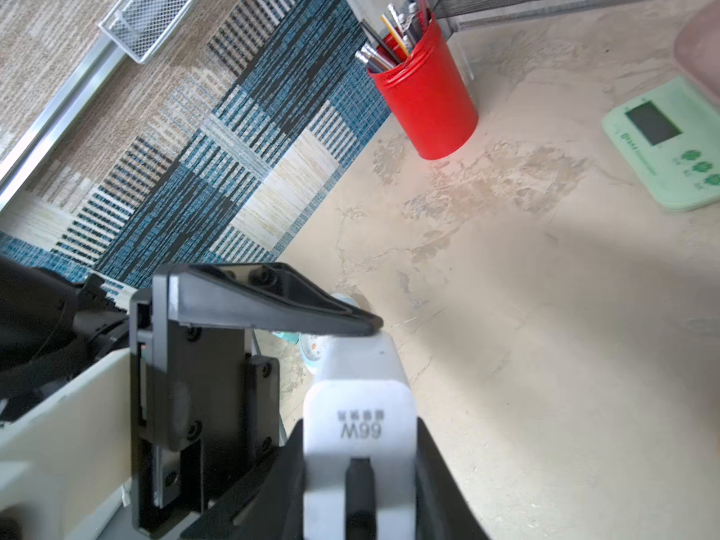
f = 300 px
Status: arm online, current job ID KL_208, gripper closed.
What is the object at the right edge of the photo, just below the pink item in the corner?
It is a mint-green electronic device with a small dark screen and green buttons.
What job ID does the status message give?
KL_208
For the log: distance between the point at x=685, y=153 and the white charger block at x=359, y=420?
14.1in
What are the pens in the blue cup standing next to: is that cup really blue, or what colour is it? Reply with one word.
Red
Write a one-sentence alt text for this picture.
A robot gripper holds a white block above a beige tabletop, with a patterned carpet visible beyond the table's edge.
